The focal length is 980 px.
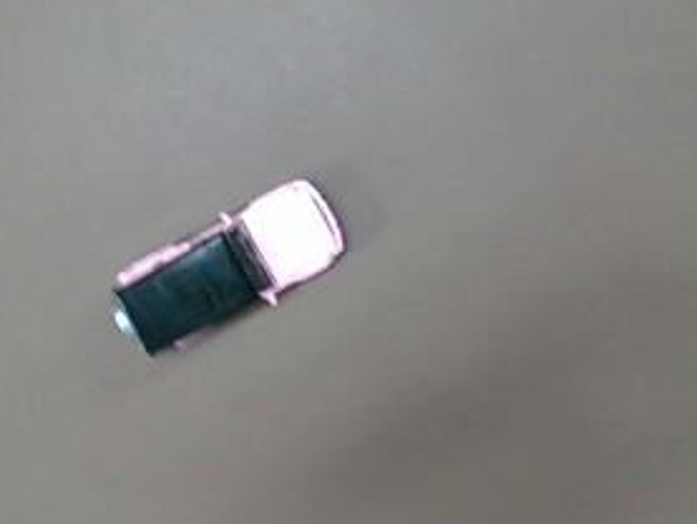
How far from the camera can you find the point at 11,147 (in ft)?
1.828

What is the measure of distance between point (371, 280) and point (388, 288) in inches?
0.43

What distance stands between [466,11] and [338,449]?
26.0 cm

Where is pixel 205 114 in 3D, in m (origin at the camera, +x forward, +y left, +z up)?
(0.551, 0.081, 0.083)

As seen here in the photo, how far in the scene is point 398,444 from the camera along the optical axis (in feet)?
1.885

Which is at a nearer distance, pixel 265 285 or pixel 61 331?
pixel 265 285

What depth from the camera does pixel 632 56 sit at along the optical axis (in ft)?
1.759

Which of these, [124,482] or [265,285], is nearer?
[265,285]

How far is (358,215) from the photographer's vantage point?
0.556m

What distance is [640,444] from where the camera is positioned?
56.8 cm

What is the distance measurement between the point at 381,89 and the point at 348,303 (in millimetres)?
122

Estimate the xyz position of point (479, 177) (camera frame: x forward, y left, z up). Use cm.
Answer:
(55.0, -7.3, 4.7)

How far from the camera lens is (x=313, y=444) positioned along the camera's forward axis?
57.7 centimetres

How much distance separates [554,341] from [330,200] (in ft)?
0.495

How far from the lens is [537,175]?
54.8cm

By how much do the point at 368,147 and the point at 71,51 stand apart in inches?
6.93

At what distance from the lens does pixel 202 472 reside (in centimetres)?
58.2

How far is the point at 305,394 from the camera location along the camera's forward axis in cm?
57.3

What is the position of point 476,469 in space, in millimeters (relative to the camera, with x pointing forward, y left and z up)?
(574, -75, -122)

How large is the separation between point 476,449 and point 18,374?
0.277 metres
